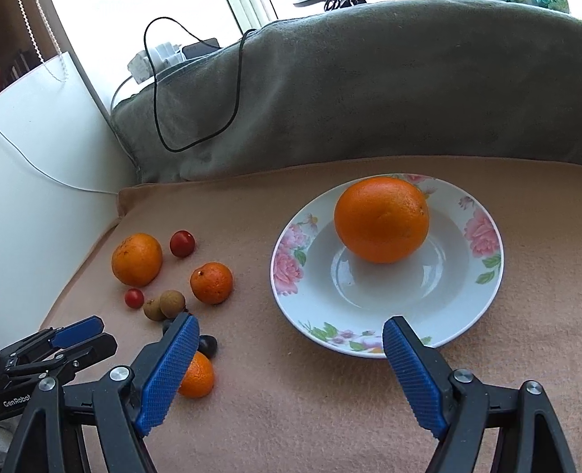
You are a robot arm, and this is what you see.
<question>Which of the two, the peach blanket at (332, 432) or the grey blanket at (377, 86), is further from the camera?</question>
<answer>the grey blanket</answer>
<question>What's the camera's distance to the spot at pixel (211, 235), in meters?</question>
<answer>0.334 metres</answer>
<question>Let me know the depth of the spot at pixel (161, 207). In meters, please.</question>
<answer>0.447 metres</answer>
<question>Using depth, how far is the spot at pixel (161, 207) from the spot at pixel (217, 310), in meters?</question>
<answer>0.284 metres</answer>
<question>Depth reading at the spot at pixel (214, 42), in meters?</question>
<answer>0.365 metres</answer>
